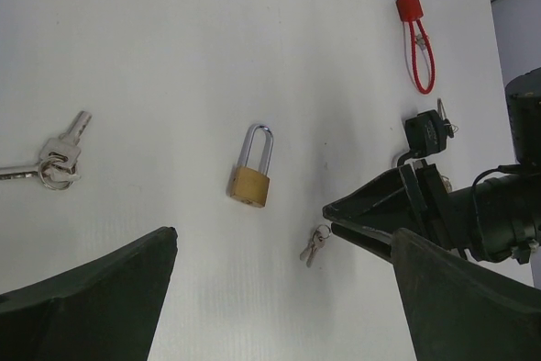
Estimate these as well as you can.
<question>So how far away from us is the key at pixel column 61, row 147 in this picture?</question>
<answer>21.4 cm</answer>
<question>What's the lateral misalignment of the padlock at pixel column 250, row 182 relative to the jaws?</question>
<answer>2.8 cm to the left</answer>
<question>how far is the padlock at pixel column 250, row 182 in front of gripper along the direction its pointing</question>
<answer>10.8 cm</answer>
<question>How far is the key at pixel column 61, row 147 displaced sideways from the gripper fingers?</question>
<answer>13.4 cm to the left</answer>
